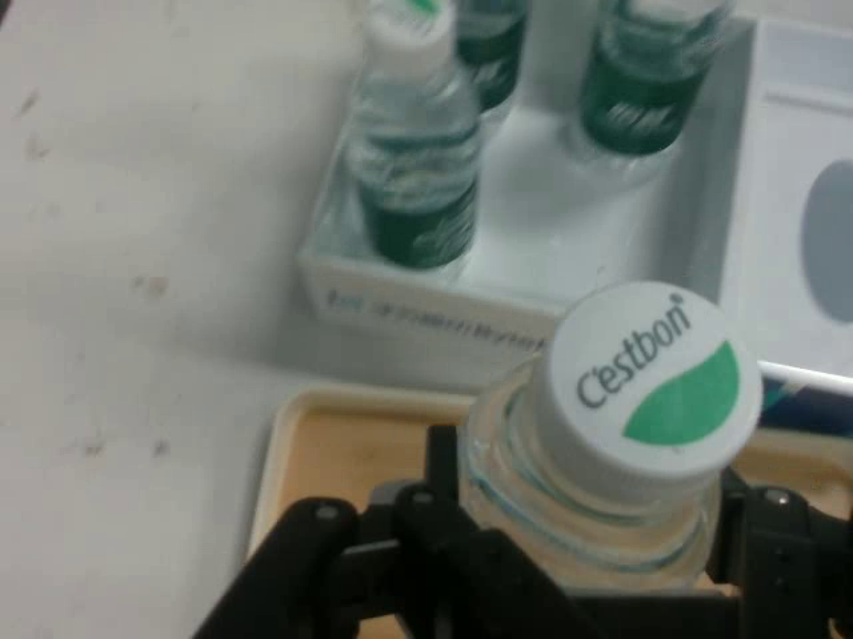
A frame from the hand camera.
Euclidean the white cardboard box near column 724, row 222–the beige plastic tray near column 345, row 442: 9 in
